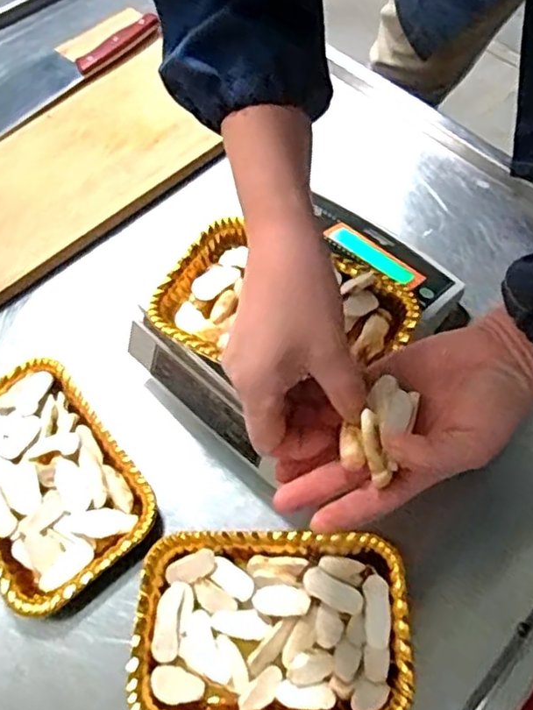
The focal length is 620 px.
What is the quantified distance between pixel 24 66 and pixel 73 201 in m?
0.231

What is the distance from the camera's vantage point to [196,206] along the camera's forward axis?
692mm

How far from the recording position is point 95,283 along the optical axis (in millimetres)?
667

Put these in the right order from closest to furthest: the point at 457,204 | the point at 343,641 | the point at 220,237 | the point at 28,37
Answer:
the point at 343,641 → the point at 220,237 → the point at 457,204 → the point at 28,37

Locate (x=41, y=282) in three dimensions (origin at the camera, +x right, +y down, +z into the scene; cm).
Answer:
(-22.2, -7.5, 62.8)

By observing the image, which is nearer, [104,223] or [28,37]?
[104,223]

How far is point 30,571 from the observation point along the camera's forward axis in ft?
1.673

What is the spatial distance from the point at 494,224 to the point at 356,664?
0.413 metres

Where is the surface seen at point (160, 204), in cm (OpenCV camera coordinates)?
(-11.4, -16.5, 66.6)

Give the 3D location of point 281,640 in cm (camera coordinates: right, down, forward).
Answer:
(1.2, 19.4, 47.0)

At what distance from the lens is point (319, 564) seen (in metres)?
0.485

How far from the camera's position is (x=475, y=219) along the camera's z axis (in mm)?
618

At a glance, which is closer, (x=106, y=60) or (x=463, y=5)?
(x=463, y=5)

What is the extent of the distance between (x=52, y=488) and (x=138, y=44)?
0.524 meters

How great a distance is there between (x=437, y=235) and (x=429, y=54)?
8.64 inches

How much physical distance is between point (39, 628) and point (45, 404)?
0.167 metres

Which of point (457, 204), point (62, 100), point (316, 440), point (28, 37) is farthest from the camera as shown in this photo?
point (28, 37)

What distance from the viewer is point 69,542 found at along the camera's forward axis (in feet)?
1.659

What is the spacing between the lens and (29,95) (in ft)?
2.338

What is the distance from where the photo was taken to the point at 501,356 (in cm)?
35.3

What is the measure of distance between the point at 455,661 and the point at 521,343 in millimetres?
504

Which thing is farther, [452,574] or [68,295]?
[452,574]

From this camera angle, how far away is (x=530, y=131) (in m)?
0.585
